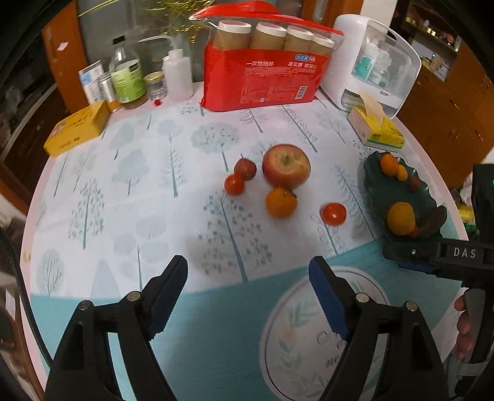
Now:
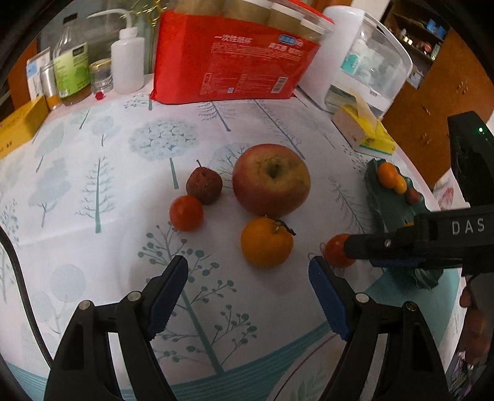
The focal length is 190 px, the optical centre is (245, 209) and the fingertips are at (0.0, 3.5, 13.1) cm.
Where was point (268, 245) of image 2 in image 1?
[280, 202]
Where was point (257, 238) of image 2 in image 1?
[274, 200]
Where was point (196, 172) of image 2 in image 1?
[240, 161]
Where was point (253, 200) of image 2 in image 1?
[273, 178]
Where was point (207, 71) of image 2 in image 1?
[243, 88]
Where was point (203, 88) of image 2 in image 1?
[241, 99]
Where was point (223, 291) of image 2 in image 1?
[253, 230]
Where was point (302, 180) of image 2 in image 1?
[303, 166]
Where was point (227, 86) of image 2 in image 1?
[260, 97]
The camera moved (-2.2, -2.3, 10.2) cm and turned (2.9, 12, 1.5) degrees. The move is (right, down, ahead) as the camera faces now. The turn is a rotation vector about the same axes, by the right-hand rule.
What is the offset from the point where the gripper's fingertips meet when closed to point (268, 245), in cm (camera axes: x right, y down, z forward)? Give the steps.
In image 1: (280, 202)
Lens distortion: small
Without the rotation = (280, 202) rotated by (-2.9, -12, -1.5) degrees = (240, 211)
Disparity in y = 211 - 245 = -34 px
Pixels from centre = 211 - 209 = 2 px
Depth = (focal length * move down - pixels from centre * move ahead) / disparity = (190 * (-2.3) - 2 * 10.2) / (-34) = (-437 - 20.4) / (-34) = -457.4 / (-34) = 13.5 cm
Right of the camera = (x - centre x) * depth / focal length = (268 - 245) * 13.5 / 190 = 1.6 cm
Down from the camera = (y - centre y) * depth / focal length = (245 - 209) * 13.5 / 190 = 2.6 cm
Offset = (right, down, depth) - fingertips = (1.6, 2.6, 13.5) - (0.0, 3.5, 13.1) = (1.6, -0.9, 0.4) cm
Between the fingers? maybe
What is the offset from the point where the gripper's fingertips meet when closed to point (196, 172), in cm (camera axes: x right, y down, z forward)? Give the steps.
In image 1: (240, 161)
Lens distortion: small
Without the rotation = (240, 161) rotated by (-2.9, -12, -1.5) degrees = (198, 171)
Disparity in x = 198 - 196 = 2 px, too small to triangulate
Estimated depth: about 15.4 cm
Right of the camera: about -4.1 cm
Down from the camera: about -3.1 cm
Offset = (right, down, depth) - fingertips = (-4.1, -3.1, 15.4) - (0.0, 3.5, 13.1) = (-4.1, -6.6, 2.3) cm
Between the fingers? no
